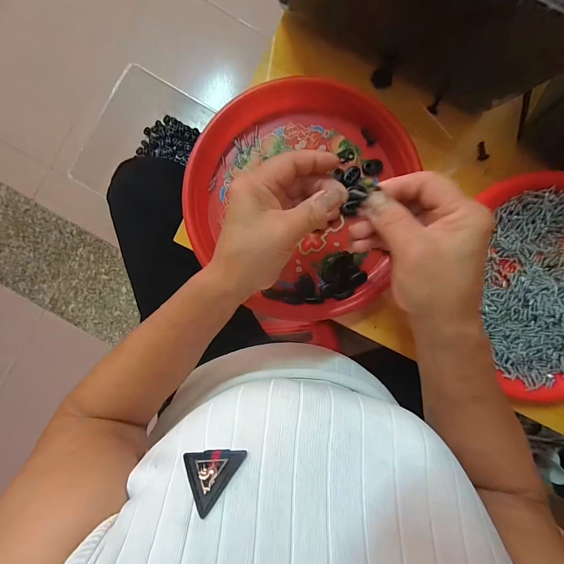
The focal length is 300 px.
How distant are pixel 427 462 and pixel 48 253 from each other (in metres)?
1.025

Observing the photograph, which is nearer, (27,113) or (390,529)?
(390,529)

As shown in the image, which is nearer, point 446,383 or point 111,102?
point 446,383

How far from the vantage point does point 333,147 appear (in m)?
0.321

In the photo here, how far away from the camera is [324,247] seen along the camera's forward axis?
32.3cm

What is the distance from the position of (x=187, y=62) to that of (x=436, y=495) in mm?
1070

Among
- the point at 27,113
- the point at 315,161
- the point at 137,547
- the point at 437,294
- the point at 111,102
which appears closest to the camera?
the point at 137,547

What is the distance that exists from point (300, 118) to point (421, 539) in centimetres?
35.9

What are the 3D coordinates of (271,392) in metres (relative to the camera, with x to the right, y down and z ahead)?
(-0.008, 0.079, 0.214)

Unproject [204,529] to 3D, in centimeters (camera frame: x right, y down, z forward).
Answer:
(-3.8, 12.2, 14.7)

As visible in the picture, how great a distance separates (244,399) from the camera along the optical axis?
21.1 cm

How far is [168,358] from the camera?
0.804 ft

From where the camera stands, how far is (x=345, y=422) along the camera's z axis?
8.05 inches

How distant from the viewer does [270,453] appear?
179mm

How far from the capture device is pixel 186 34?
857 millimetres

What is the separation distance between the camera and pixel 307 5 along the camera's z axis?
294mm

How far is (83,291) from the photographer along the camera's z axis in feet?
2.754

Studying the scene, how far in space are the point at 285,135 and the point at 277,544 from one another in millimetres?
335

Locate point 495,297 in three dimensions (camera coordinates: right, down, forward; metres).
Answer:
(0.228, 0.016, 0.319)

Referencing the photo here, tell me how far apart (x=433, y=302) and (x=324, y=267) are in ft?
0.469

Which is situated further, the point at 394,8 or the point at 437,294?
the point at 394,8

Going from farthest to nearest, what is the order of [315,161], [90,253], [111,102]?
[90,253] → [111,102] → [315,161]
